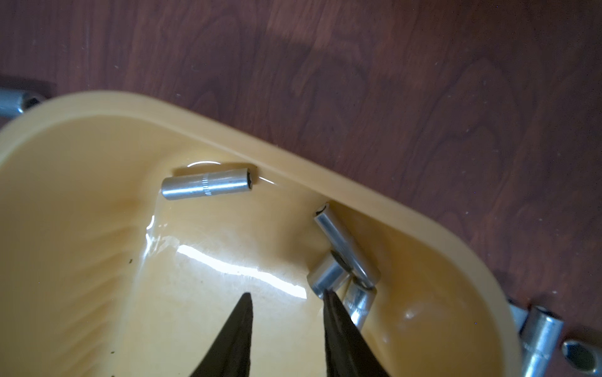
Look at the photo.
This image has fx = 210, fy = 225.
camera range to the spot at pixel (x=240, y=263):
123 mm
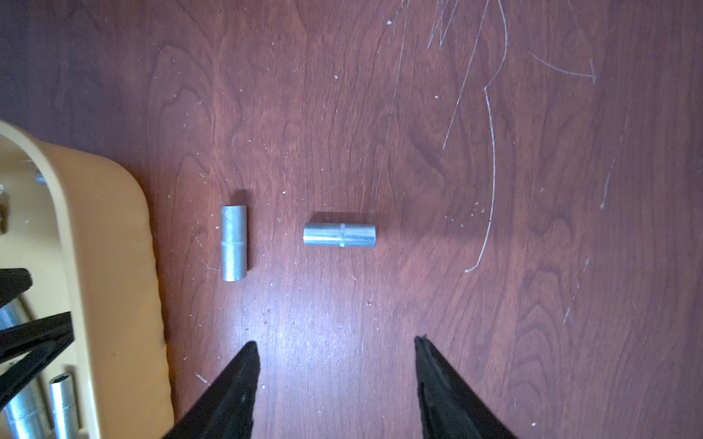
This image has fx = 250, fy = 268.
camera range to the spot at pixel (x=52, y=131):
182 mm
